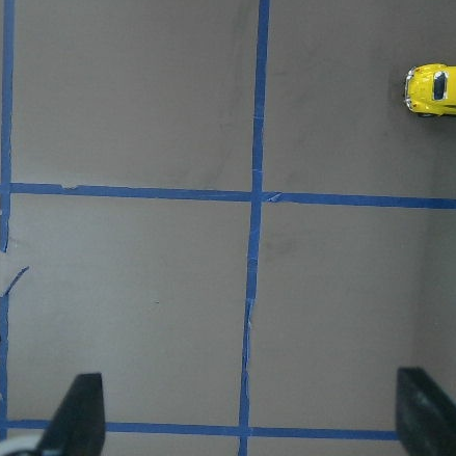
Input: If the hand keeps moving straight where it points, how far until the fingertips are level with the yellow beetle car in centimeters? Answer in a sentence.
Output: The approach depth from the fingertips to the yellow beetle car is about 28.5 centimetres.
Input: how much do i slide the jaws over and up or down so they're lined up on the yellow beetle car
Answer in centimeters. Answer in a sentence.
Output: Aligning the claw with the yellow beetle car in the gripper's own frame takes 19.2 centimetres right and 13.8 centimetres up.
